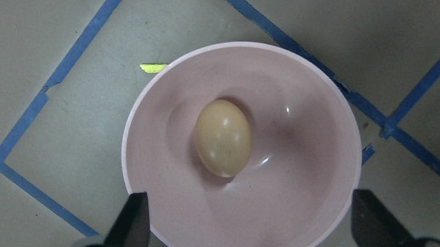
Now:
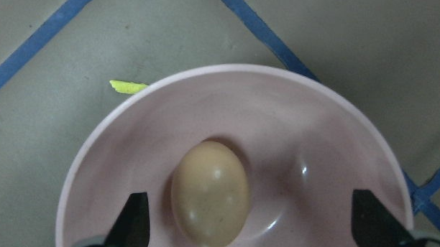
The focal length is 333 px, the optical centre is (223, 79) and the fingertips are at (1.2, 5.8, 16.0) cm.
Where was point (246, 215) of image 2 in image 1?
[251, 150]
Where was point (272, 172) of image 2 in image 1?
[268, 118]
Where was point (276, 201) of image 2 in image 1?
[272, 139]
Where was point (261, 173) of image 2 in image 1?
[260, 119]
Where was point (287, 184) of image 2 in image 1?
[280, 126]
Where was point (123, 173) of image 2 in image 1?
[160, 129]
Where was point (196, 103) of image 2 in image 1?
[205, 73]
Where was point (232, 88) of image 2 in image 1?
[228, 59]
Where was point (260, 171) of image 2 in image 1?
[259, 118]
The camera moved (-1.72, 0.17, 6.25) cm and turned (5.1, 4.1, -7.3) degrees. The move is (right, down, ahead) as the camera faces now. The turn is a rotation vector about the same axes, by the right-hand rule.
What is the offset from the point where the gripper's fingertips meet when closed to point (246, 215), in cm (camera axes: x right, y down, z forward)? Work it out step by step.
Match in image 1: (251, 150)
Lens distortion: small
With the camera's turn undone = (251, 150) rotated by (-5.1, -4.1, 7.3) degrees = (216, 183)
Shift in y = 183 − 215 = -32 px
Pixels from centre = 183 − 79 = 104 px
Depth = (focal length × move down − pixels from centre × move ahead) / shift = (333 × 0.17 − 104 × 6.25) / (-32) = (56.61 − 650) / (-32) = -593.39 / (-32) = 18.5 cm
Right of the camera = (x − centre x) × depth / focal length = (246 − 223) × 18.5 / 333 = 1.3 cm
Down from the camera = (y − centre y) × depth / focal length = (215 − 79) × 18.5 / 333 = 7.6 cm
Offset = (right, down, depth) − fingertips = (1.3, 7.6, 18.5) − (1.2, 5.8, 16.0) = (0.1, 1.8, 2.5) cm
Would closing now pinch that exact spot? no
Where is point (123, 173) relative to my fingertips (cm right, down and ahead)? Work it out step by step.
Match in image 1: (160, 129)
Lens distortion: small
With the camera's turn undone = (160, 129) rotated by (-5.1, -4.1, 7.3) degrees = (126, 151)
Shift in y = 151 − 173 = -22 px
Pixels from centre = 151 − 79 = 72 px
Depth = (focal length × move down − pixels from centre × move ahead) / shift = (333 × 0.17 − 72 × 6.25) / (-22) = (56.61 − 450) / (-22) = -393.39 / (-22) = 17.9 cm
Right of the camera = (x − centre x) × depth / focal length = (123 − 223) × 17.9 / 333 = -5.4 cm
Down from the camera = (y − centre y) × depth / focal length = (173 − 79) × 17.9 / 333 = 5.1 cm
Offset = (right, down, depth) − fingertips = (-5.4, 5.1, 17.9) − (1.2, 5.8, 16.0) = (-6.6, -0.7, 1.9) cm
Would closing now pinch that exact spot? no
